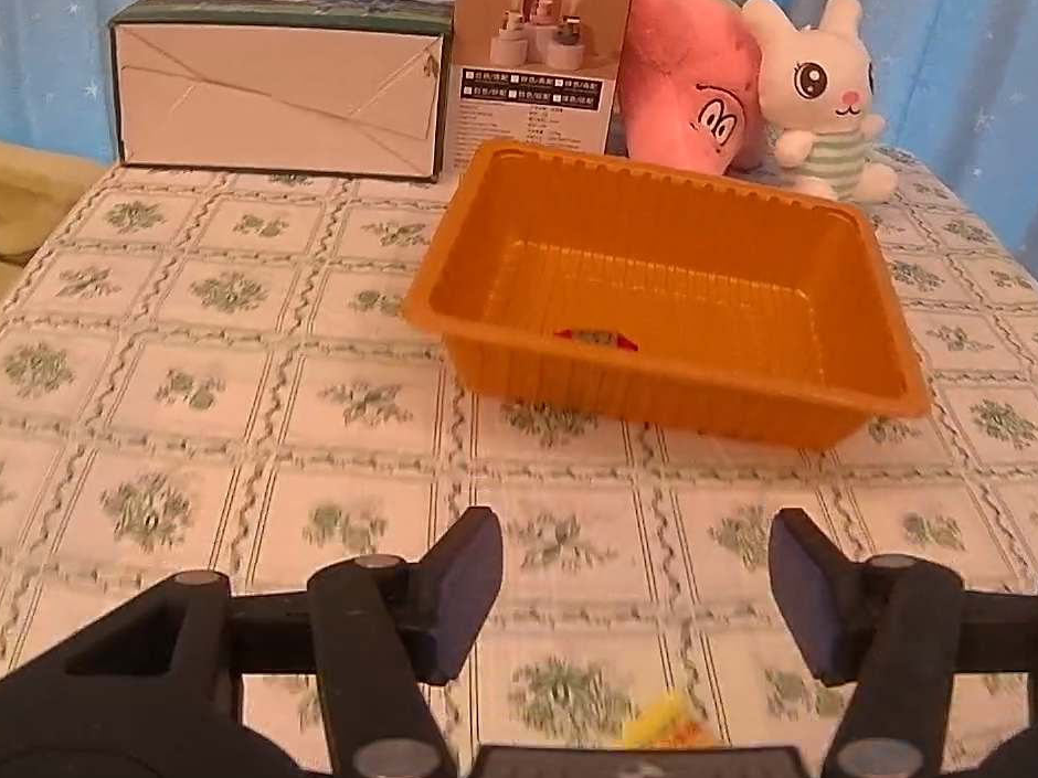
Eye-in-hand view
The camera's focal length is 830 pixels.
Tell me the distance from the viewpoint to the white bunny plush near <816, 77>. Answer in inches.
25.1

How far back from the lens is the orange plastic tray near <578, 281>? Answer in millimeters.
552

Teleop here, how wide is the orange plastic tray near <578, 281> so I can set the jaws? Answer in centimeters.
27.4

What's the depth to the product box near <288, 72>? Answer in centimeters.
56.5

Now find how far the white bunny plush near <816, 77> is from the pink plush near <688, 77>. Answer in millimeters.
106

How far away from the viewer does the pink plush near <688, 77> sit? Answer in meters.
0.661

